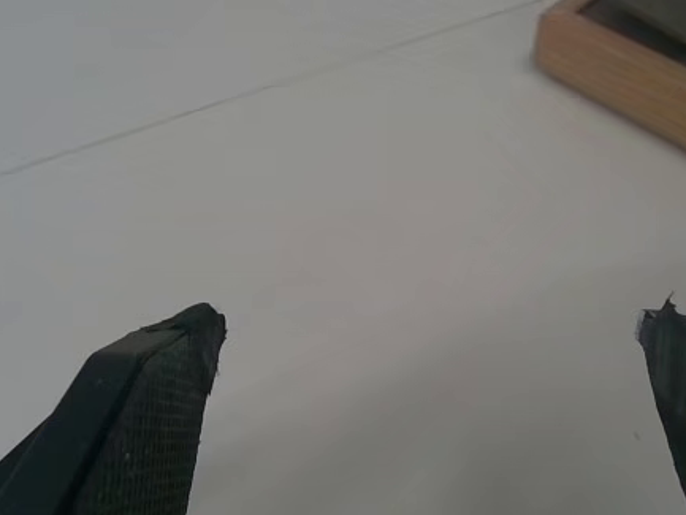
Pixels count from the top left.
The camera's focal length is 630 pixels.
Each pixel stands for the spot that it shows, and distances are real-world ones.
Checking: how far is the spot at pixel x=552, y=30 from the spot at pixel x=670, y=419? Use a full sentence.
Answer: Measured point to point, the spot at pixel x=552, y=30 and the spot at pixel x=670, y=419 are 182 millimeters apart.
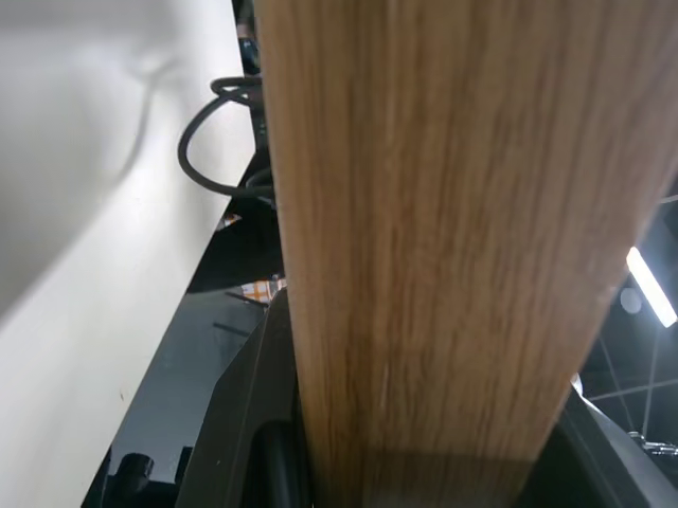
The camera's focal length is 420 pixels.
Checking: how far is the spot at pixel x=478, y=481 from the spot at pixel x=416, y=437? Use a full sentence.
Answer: Measured point to point, the spot at pixel x=478, y=481 and the spot at pixel x=416, y=437 are 13 millimeters apart.
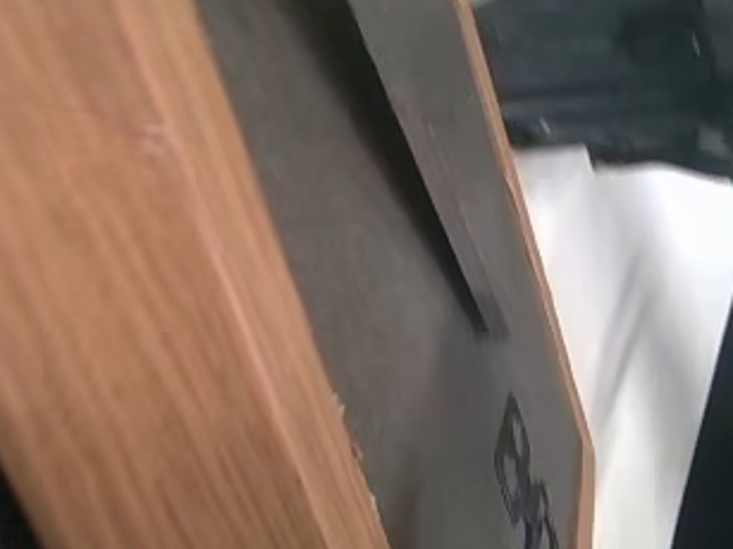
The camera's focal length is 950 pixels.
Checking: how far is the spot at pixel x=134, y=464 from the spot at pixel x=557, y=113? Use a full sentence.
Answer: Measured point to point, the spot at pixel x=134, y=464 and the spot at pixel x=557, y=113 are 146 millimeters apart.
